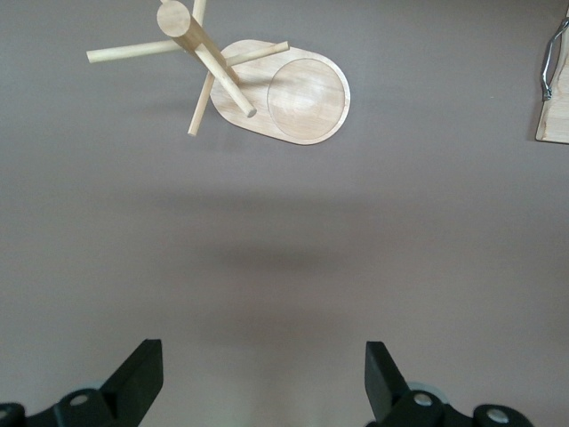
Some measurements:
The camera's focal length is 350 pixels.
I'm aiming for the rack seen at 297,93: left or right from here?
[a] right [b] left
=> [a] right
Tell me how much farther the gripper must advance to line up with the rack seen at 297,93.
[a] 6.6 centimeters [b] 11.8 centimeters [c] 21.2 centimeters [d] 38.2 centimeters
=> [d] 38.2 centimeters
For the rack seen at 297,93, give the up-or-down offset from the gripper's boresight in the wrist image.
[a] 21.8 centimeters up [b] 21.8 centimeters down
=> [a] 21.8 centimeters up
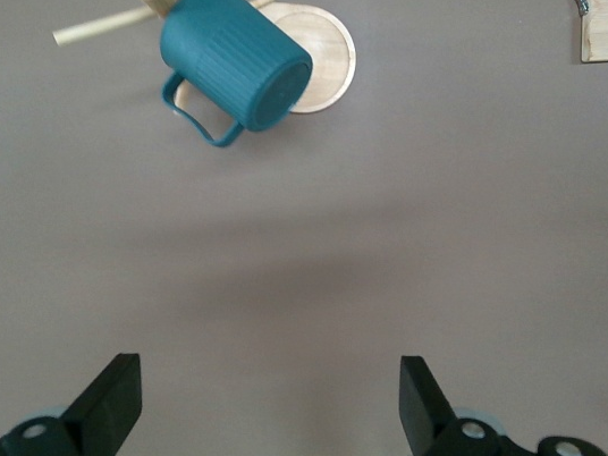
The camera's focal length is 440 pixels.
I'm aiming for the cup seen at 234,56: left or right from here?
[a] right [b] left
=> [b] left
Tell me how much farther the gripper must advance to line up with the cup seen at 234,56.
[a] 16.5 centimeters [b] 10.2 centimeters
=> [a] 16.5 centimeters
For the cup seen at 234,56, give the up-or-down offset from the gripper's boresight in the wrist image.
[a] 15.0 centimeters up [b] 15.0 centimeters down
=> [a] 15.0 centimeters up
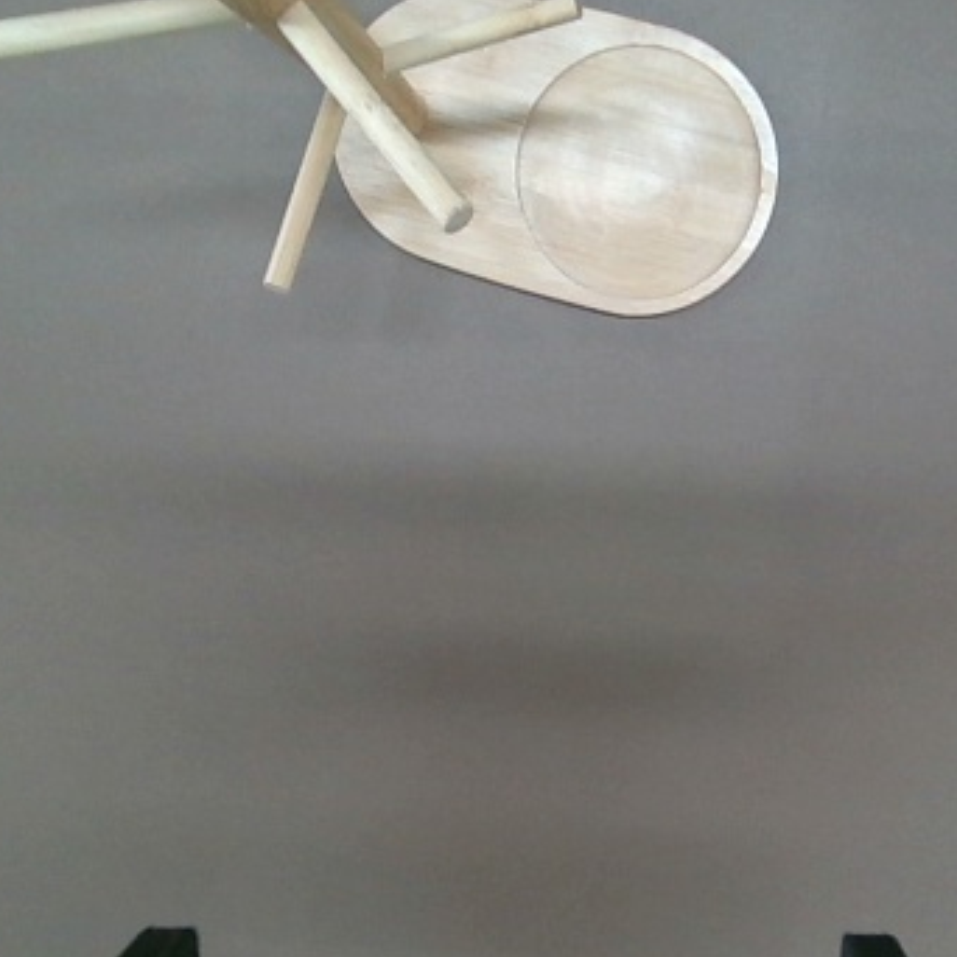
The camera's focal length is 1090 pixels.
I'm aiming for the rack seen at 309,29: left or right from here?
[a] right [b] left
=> [b] left
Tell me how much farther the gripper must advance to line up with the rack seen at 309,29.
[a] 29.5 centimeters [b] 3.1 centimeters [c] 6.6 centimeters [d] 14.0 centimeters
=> [d] 14.0 centimeters
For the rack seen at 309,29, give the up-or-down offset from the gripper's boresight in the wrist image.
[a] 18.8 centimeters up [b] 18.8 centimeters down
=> [a] 18.8 centimeters up
